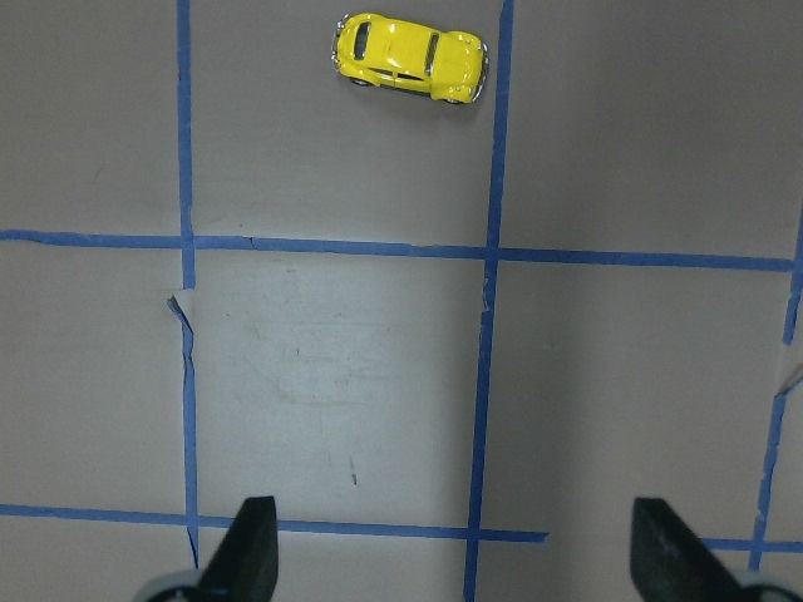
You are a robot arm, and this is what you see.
- What's the planar correction from the current tool axis to the car at (x=378, y=50)?
- 3.3 centimetres left and 20.6 centimetres up
- What is the forward (approach-axis) distance from the jaw tips to the car at (x=378, y=50)?
- 27.6 centimetres
